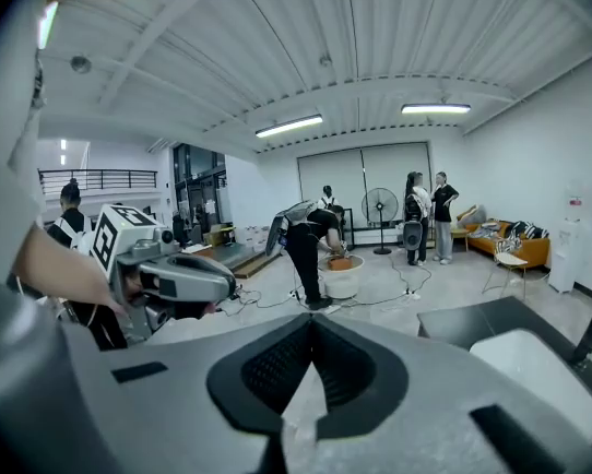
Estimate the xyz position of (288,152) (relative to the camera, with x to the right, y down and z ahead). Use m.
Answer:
(-0.234, -2.449, 4.454)

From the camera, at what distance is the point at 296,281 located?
2.807 m

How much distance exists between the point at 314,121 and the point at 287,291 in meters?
2.781

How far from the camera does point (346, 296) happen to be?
1.966m

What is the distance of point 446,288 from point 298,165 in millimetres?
4503

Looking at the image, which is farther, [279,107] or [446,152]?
[446,152]

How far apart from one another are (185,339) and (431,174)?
18.666 feet

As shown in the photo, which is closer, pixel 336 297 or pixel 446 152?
pixel 336 297

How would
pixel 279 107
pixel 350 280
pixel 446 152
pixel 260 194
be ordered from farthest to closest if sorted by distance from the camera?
pixel 260 194 → pixel 446 152 → pixel 279 107 → pixel 350 280

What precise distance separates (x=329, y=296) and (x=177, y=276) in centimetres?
215.3

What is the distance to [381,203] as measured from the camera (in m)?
3.358

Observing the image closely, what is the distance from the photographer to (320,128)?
3416mm

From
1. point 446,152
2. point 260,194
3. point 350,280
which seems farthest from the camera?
point 260,194

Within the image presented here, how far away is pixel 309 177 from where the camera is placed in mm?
4579

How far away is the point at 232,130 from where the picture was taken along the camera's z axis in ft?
9.511

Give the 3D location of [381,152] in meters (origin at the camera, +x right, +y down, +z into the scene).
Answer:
(2.237, -2.245, 3.705)

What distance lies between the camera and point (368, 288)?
2166 millimetres

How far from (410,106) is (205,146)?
12.553 ft

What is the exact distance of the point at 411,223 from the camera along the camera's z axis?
7.665ft

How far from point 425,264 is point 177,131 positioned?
16.663ft

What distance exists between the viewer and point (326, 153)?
425.0 centimetres

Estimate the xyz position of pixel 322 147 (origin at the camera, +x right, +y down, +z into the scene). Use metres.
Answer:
(0.699, -2.425, 4.095)

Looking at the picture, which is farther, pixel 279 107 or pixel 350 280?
pixel 279 107
